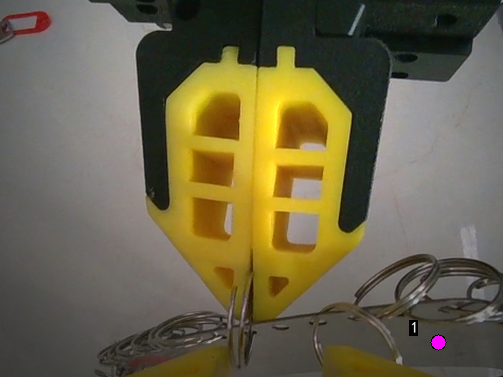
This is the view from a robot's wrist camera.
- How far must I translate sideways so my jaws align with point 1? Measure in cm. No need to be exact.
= 4 to the right
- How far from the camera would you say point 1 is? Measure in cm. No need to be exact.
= 11
